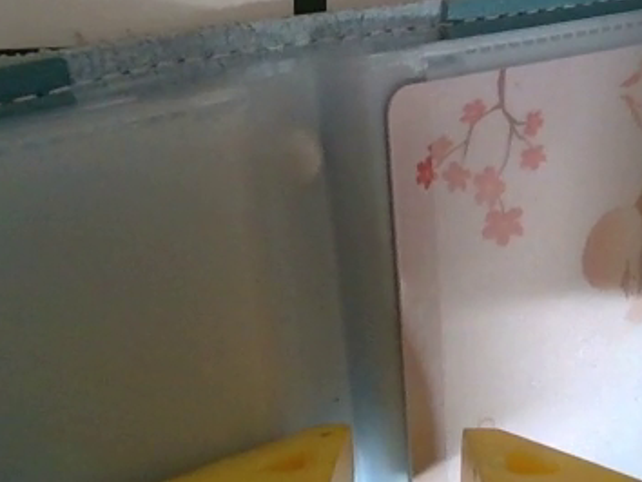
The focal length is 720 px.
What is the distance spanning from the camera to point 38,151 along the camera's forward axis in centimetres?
7.0

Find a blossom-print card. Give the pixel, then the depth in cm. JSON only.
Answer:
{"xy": [548, 250], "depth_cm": 9.7}

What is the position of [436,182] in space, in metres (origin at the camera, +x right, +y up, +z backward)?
(0.014, 0.007, -0.086)

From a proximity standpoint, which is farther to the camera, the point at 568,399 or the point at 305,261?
the point at 568,399

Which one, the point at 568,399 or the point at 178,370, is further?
the point at 568,399

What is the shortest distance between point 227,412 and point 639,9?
0.246 feet

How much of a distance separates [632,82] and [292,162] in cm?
5.0

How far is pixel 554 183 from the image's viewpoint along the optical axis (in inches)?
3.68

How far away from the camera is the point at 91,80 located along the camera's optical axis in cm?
7.1

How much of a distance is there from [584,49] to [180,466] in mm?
72

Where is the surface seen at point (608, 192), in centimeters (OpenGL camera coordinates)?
(4.1, 0.7, -9.8)

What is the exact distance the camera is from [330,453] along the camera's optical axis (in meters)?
0.082

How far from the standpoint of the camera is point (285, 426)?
9.0 cm

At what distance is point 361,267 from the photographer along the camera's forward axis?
8.7 cm

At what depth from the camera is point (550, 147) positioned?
0.300 ft

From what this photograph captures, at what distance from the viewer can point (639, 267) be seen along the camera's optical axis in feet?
0.348
